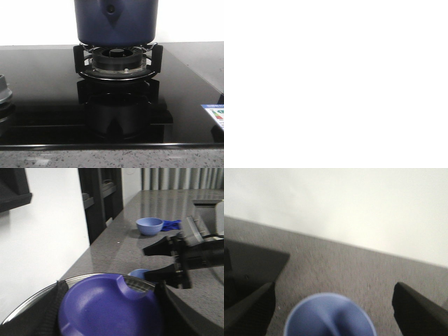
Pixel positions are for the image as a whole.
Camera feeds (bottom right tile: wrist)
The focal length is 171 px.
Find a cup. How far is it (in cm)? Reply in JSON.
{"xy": [329, 319], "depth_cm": 21.5}
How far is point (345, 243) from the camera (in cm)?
47.7
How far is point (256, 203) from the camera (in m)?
0.44
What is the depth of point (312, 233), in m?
0.47
